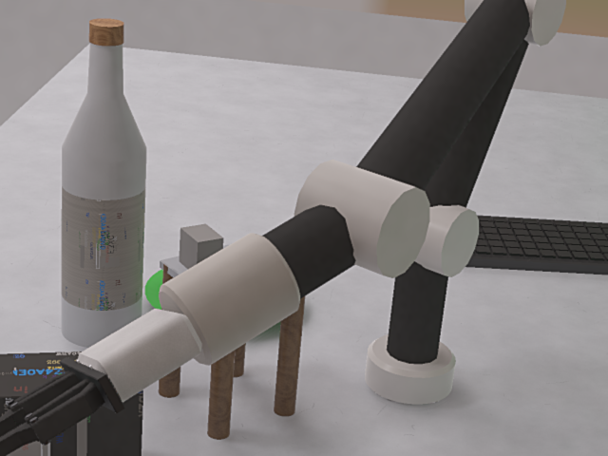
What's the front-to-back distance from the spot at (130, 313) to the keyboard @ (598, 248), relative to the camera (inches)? about 11.1 inches
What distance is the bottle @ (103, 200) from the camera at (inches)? about 42.5 inches
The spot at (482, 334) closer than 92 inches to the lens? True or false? true
